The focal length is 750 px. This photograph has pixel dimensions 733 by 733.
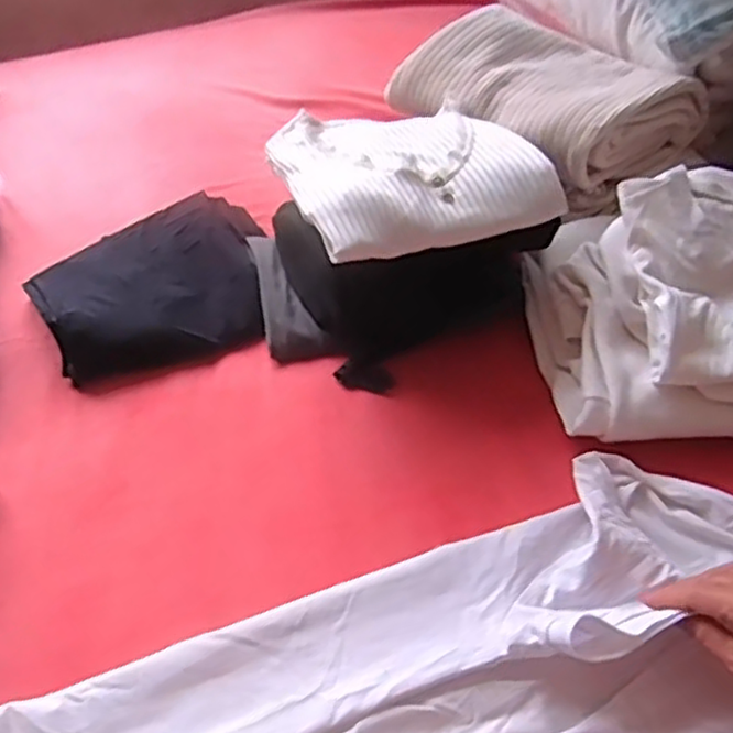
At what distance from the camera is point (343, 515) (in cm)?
63.8

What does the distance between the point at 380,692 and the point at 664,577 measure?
0.773 feet

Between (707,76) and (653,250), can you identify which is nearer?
(653,250)

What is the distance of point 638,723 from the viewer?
50.5cm

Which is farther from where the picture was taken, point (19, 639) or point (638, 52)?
point (638, 52)

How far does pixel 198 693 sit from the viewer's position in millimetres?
518

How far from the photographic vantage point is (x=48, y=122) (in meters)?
1.106

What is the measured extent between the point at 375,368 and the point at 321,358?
0.210 feet

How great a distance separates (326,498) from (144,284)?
314 mm

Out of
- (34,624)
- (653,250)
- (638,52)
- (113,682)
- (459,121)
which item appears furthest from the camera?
(638,52)

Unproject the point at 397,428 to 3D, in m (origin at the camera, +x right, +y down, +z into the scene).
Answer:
(0.028, 0.061, 0.698)

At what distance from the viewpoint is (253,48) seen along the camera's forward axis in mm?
1191

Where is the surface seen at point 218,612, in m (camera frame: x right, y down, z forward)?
(-0.122, 0.203, 0.587)

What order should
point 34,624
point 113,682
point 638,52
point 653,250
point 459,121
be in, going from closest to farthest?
1. point 113,682
2. point 34,624
3. point 653,250
4. point 459,121
5. point 638,52

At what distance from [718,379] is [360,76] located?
700 mm

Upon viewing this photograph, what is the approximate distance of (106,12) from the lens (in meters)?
1.443

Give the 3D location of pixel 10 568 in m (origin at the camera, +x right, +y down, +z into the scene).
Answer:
(-0.308, 0.175, 0.612)

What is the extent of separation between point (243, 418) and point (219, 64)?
2.238 feet

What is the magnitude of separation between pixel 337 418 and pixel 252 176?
393 mm

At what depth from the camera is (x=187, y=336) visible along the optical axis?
2.524ft

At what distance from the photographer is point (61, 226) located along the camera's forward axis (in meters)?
0.940

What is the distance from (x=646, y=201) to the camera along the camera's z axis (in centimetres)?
70.8

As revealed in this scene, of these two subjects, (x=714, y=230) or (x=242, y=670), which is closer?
(x=242, y=670)
